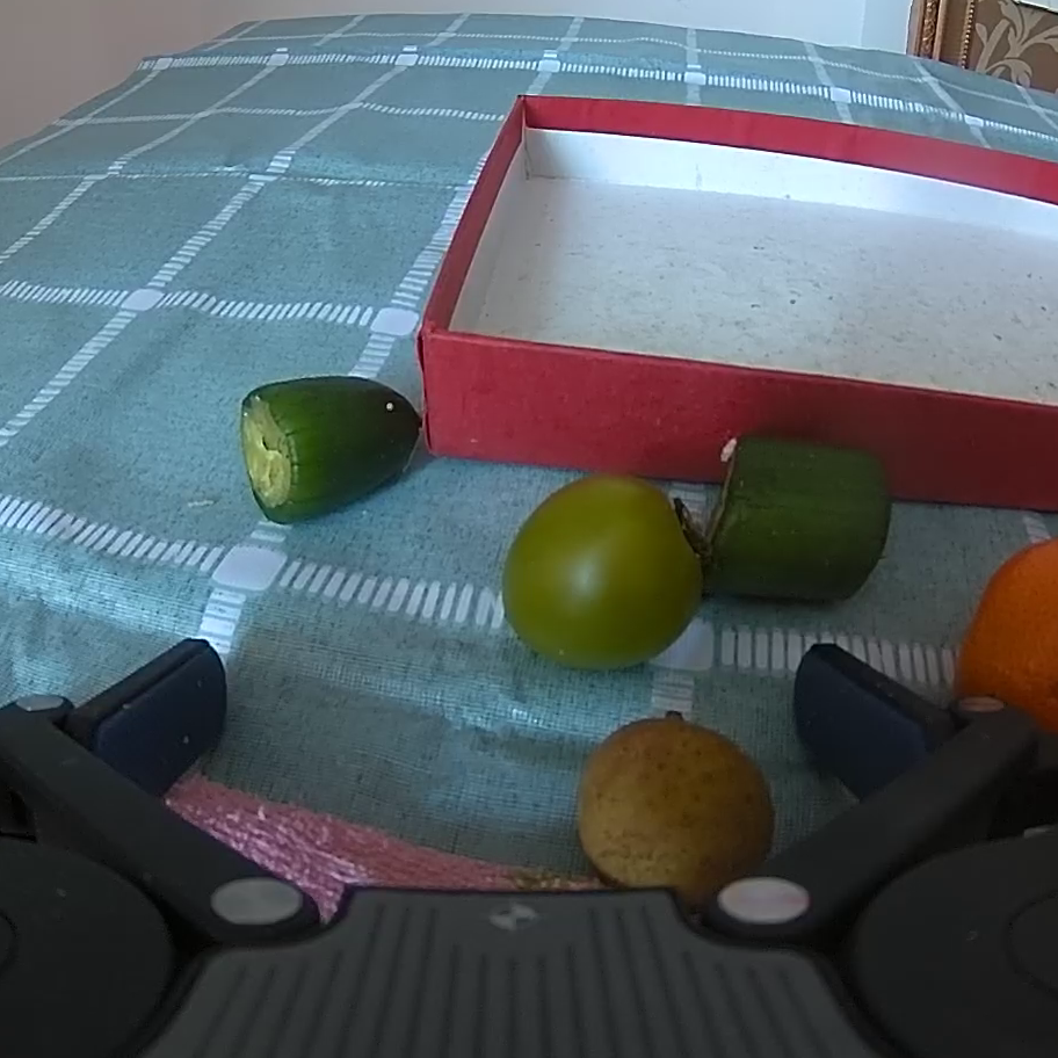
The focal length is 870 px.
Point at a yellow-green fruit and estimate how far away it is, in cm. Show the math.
Location: (602, 575)
Edges: (504, 572), (701, 572)
Size in the image = 701 - 504 = 197 px
True size ~ 3.4 cm
Distance from the camera = focal length * true size / size in the image = 870 * 3.4 / 197 = 15.0 cm
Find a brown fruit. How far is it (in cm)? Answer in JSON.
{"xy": [673, 801], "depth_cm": 11.0}
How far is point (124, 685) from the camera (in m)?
0.11
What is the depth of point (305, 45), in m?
0.57
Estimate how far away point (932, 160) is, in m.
0.31
